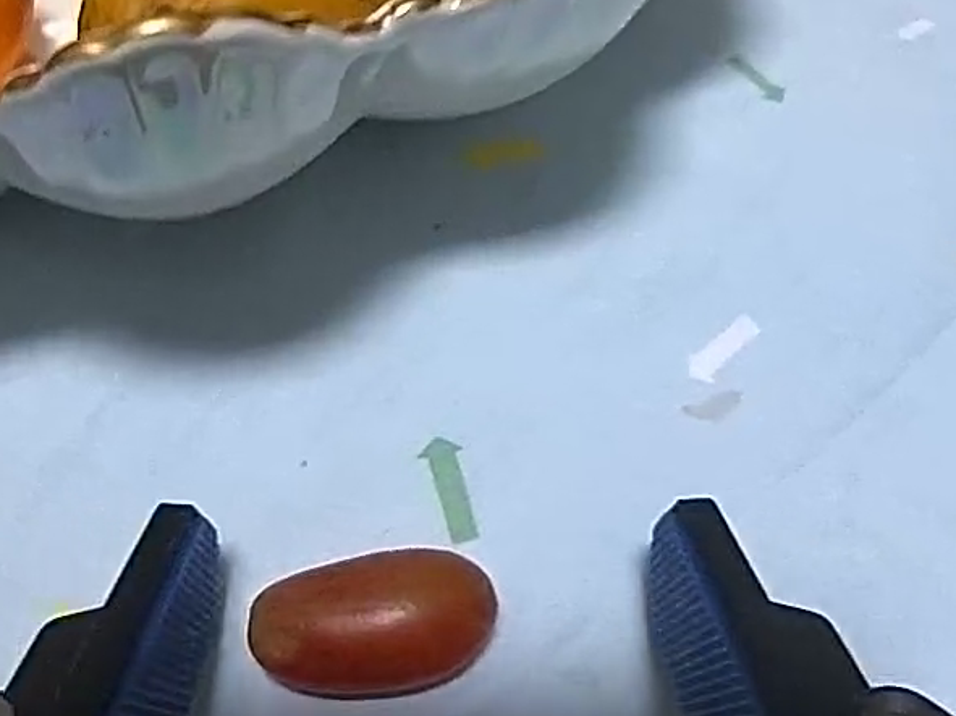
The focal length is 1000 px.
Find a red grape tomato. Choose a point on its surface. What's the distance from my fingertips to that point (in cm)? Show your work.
Where the fingertips would meet: at (437, 538), depth ≈ 12.9 cm
Red grape tomato: at (374, 621), depth ≈ 11.2 cm
Forward = object depth − fingertip depth = 11.2 − 12.9 = -1.7 cm
Right of the fingertips ≈ -0.7 cm
Down from the fingertips ≈ 0.6 cm
Straight-line distance = √(forward² + right² + down²) = √((-1.7)² + (-0.7)² + 0.6²) = 1.9 cm
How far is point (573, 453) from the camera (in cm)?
14.0
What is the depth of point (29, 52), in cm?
17.0
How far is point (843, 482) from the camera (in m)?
0.14
